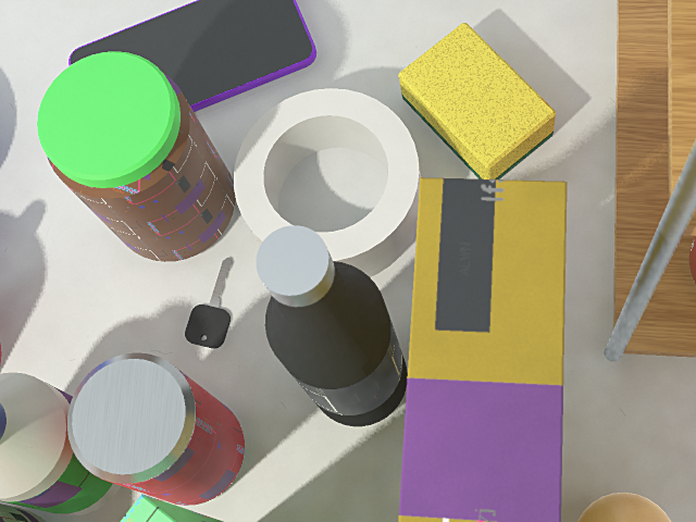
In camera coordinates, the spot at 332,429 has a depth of 64.8 cm.
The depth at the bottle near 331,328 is 48.5 cm.
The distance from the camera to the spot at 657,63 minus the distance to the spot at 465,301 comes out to 28.9 cm.
